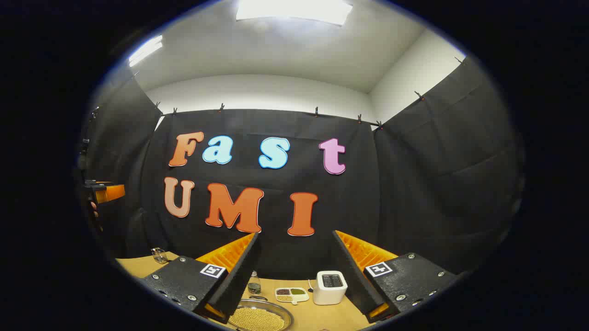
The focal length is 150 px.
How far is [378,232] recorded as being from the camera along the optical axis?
28.42 inches

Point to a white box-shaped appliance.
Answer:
(330, 287)

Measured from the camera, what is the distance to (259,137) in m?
0.797

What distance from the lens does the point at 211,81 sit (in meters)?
1.506

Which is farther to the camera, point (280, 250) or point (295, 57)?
point (295, 57)

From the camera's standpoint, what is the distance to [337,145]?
0.831 m

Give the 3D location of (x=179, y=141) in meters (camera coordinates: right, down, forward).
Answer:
(-0.747, -0.199, 0.714)

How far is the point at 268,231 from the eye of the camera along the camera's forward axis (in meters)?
0.661

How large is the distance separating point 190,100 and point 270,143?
164.2 cm

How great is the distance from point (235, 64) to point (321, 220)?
2.319 metres

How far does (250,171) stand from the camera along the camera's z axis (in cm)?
73.5

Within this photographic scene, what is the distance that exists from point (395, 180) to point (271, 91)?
1.792 meters

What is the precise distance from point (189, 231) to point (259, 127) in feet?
2.678

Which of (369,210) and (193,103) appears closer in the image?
(369,210)

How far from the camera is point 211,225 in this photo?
24.53 inches

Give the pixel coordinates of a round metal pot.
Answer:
(260,317)

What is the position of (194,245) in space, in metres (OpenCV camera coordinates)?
(-0.566, 0.486, 0.572)

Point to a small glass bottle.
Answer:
[254,285]

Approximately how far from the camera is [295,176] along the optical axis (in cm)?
74.8
